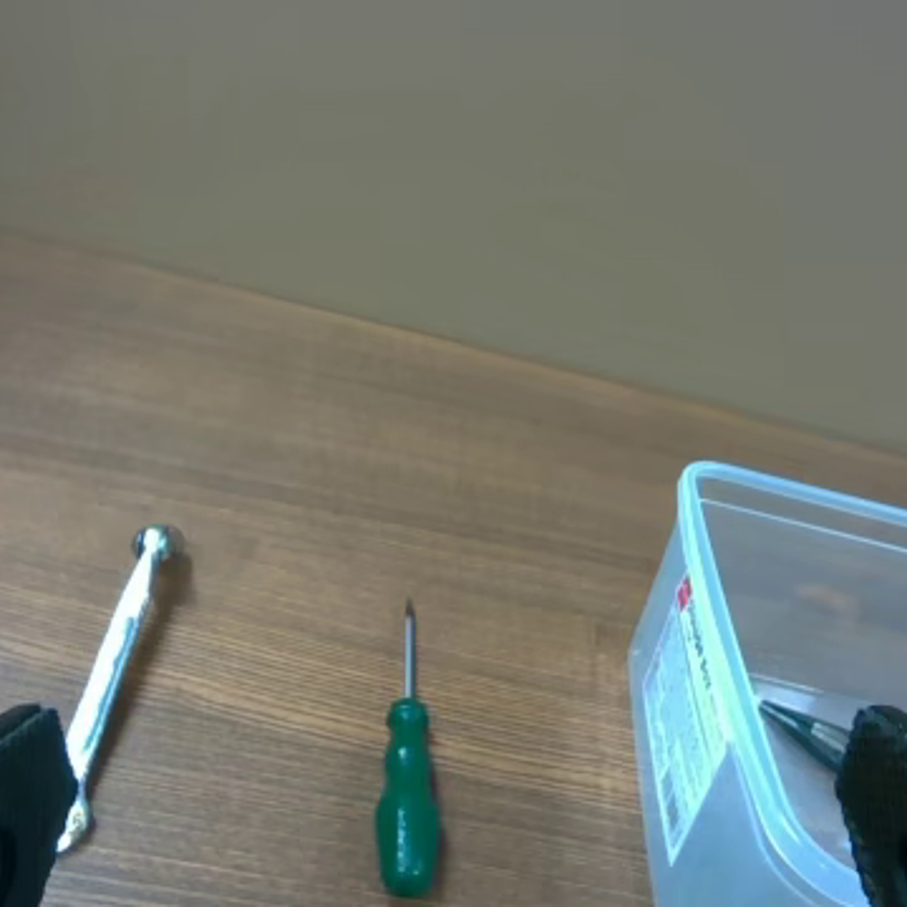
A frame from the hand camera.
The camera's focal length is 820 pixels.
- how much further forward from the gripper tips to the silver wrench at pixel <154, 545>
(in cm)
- 21.2cm.
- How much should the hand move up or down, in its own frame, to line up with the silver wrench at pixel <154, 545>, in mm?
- 107mm down.
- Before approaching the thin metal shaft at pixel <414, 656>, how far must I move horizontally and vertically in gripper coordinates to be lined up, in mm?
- 21mm left / 151mm down.
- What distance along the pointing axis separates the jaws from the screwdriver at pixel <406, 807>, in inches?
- 4.5in.
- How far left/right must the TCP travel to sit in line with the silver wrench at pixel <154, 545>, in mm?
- 126mm left.
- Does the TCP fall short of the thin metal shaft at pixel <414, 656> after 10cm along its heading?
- Yes.
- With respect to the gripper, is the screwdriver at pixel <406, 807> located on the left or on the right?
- Left.
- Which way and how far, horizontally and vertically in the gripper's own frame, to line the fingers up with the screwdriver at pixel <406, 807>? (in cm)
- 1.8cm left / 14.5cm down.
